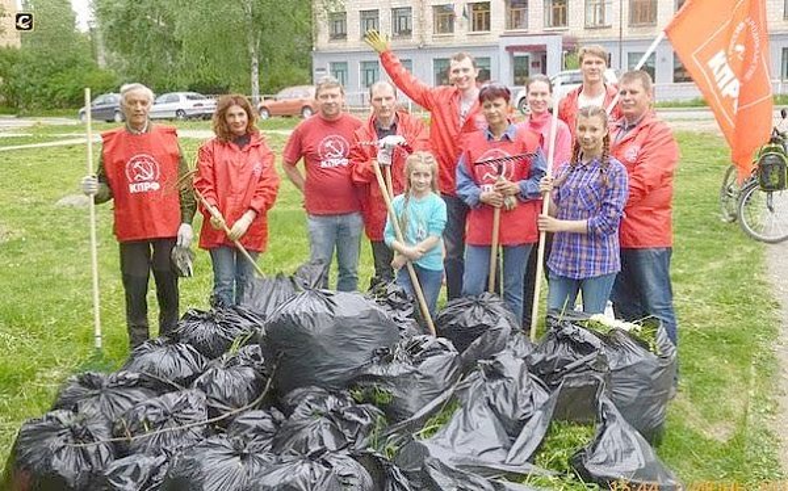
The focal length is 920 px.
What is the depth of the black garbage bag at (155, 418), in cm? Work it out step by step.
Endpoints: (115, 434), (207, 405)
Real size ≈ 35.5 cm
Size in pixels = √((207 − 115)² + (434 − 405)²) = 96 px
Distance from the camera = focal length × real size ÷ size in pixels = 920 × 35.5 ÷ 96 = 340.2 cm
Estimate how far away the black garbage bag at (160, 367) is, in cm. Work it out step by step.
Endpoints: (137, 346), (189, 385)
Real size ≈ 27.7 cm
Size in pixels = √((189 − 137)² + (385 − 346)²) = 65 px
Distance from the camera = focal length × real size ÷ size in pixels = 920 × 27.7 ÷ 65 = 392.1 cm
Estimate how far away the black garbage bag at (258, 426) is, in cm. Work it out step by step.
Endpoints: (228, 424), (272, 444)
Real size ≈ 17.6 cm
Size in pixels = √((272 − 228)² + (444 − 424)²) = 48 px
Distance from the camera = focal length × real size ÷ size in pixels = 920 × 17.6 ÷ 48 = 337.3 cm
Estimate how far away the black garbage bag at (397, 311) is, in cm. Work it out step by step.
Endpoints: (373, 278), (421, 334)
Real size ≈ 35.8 cm
Size in pixels = √((421 − 373)² + (334 − 278)²) = 74 px
Distance from the camera = focal length × real size ÷ size in pixels = 920 × 35.8 ÷ 74 = 445.1 cm
